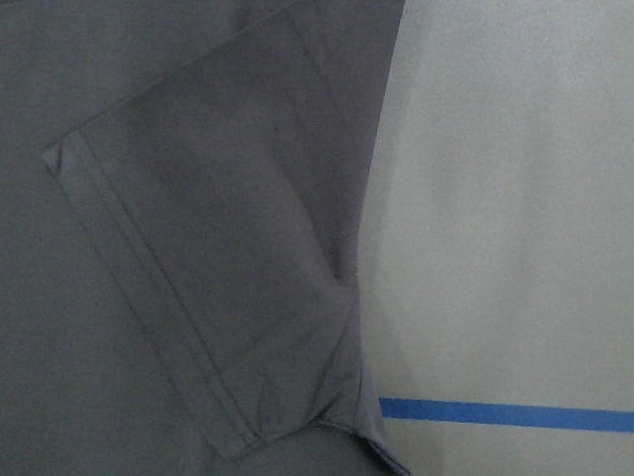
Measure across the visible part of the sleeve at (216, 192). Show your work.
Physical span ≈ 14.5 cm
Edge pixels: (64, 190), (363, 195)
Apparent span = √((363 - 64)² + (195 - 190)²) = 299 px
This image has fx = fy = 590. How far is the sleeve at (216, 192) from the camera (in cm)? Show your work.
Distance = focal length · physical span / apparent span = 590 · 14.5 / 299 = 28.6 cm
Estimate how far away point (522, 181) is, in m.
0.276
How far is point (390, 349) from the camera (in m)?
0.280
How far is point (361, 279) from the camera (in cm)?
28.0
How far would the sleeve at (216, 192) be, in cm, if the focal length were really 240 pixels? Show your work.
Distance = focal length · physical span / apparent span = 240 · 14.5 / 299 = 11.6 cm
